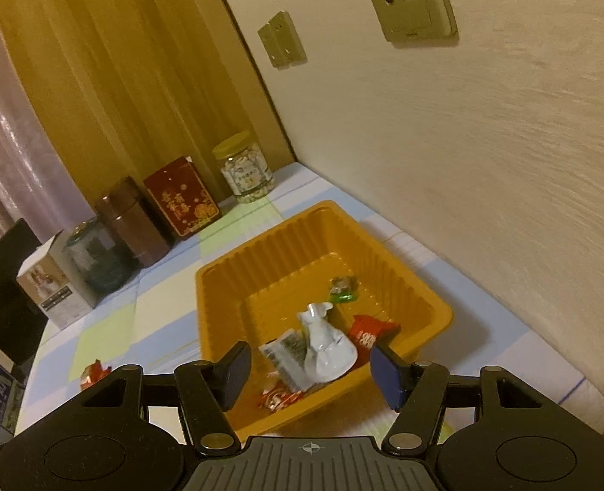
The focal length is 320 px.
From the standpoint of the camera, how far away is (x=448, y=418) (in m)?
0.21

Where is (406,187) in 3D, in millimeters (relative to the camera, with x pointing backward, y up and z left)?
(-362, 69, -123)

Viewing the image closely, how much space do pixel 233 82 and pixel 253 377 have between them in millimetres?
630

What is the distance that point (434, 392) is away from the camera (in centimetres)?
7.2

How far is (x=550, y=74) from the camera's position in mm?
121

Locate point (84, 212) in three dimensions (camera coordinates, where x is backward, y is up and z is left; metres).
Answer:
(-1.385, 0.195, 1.125)

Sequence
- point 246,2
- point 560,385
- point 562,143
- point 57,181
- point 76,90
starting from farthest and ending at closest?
1. point 57,181
2. point 76,90
3. point 246,2
4. point 560,385
5. point 562,143

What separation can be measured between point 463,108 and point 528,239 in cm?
11.4

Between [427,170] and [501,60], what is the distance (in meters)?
0.16

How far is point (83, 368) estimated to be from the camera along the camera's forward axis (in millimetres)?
471

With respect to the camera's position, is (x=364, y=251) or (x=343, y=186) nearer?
(x=364, y=251)

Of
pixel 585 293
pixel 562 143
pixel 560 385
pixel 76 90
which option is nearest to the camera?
pixel 562 143

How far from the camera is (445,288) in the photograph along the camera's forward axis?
1.065 ft

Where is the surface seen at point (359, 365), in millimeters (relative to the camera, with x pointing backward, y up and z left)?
(-278, -110, -53)

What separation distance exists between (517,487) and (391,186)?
393mm

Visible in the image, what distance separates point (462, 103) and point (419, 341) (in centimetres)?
18.3

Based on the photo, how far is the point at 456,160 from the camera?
25.1 cm

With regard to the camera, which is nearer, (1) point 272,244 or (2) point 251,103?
(1) point 272,244

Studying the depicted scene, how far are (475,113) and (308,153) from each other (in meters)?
0.50

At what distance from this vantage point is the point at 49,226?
4.356 feet

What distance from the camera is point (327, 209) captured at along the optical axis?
424mm

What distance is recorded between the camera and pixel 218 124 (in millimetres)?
695

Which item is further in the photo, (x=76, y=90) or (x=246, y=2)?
(x=76, y=90)
